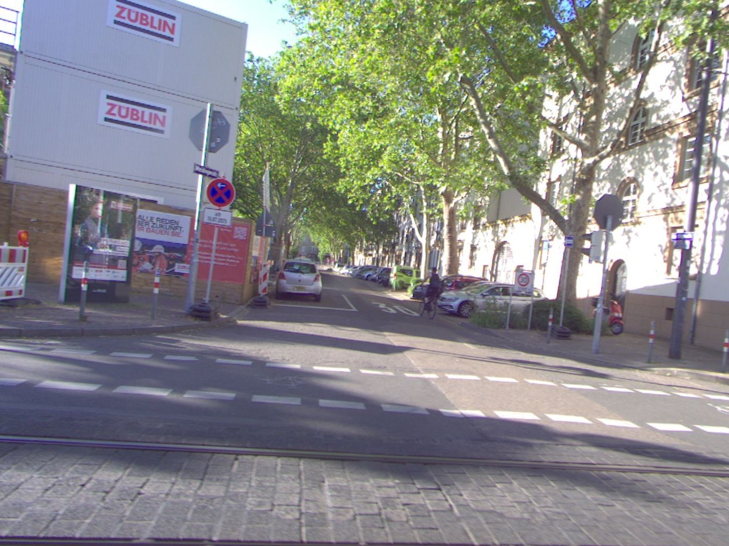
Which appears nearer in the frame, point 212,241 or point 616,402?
point 616,402

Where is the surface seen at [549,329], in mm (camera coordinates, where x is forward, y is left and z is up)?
(15785, -5777, -1694)

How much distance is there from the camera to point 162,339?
29.5 feet

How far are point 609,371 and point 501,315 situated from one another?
6141 millimetres

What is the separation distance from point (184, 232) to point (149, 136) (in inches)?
138

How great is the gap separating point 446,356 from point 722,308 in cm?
1103

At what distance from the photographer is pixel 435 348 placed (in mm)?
10793

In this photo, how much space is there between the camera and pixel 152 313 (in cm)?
1129

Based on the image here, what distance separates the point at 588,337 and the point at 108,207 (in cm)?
1330

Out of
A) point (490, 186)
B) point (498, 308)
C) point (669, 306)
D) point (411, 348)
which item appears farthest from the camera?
point (490, 186)

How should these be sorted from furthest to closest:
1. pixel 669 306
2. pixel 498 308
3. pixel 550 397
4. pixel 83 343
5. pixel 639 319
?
pixel 639 319, pixel 669 306, pixel 498 308, pixel 83 343, pixel 550 397

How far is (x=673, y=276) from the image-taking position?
1771 cm

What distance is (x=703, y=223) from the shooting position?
16.6m

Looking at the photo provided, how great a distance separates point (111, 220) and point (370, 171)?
3098 centimetres

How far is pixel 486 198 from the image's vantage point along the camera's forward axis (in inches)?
1547

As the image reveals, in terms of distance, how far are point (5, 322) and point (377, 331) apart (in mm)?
7380

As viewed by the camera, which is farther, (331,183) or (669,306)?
(331,183)

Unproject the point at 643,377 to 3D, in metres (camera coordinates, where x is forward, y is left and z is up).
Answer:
(10.16, -5.69, -2.06)

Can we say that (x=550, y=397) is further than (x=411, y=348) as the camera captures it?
No

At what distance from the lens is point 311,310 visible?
16588mm

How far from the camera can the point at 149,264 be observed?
15.5 metres

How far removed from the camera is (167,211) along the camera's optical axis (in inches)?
616

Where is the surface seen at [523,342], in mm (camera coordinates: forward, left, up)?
(14198, -4438, -1854)
